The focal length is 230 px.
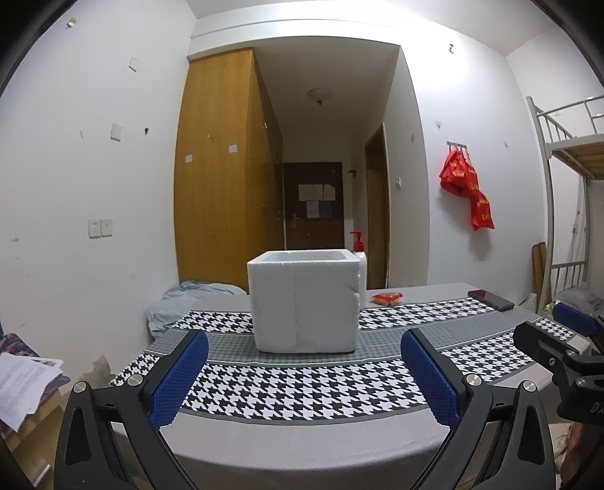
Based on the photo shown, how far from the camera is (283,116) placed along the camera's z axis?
9.717ft

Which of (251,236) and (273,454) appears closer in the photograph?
(273,454)

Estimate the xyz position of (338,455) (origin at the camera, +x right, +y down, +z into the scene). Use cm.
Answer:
(3.5, 19.4, 17.2)

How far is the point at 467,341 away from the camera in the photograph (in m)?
0.35

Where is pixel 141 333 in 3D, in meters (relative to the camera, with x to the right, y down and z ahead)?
(-0.984, 0.431, 1.109)

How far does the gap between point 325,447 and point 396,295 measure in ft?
1.58

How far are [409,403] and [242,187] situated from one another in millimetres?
1569

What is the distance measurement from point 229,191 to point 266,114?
1.32 metres

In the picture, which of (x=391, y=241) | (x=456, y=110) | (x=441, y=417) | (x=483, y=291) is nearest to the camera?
(x=441, y=417)

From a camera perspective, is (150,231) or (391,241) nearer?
(150,231)

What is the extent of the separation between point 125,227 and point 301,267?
120.5cm

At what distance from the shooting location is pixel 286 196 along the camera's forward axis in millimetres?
4025

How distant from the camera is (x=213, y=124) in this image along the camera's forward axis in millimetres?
1435

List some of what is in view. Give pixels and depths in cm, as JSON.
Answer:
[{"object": "white foam box", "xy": [304, 301], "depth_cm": 36.5}, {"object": "houndstooth table cloth", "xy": [302, 391], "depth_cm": 28.3}, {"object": "dark phone", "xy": [491, 299], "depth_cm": 50.4}, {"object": "small red soft packet", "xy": [385, 298], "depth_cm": 59.4}]

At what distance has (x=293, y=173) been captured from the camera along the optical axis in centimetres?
395.5

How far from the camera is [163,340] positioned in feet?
1.33

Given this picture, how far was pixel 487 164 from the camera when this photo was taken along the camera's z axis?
133.2 centimetres

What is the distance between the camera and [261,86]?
1.83m
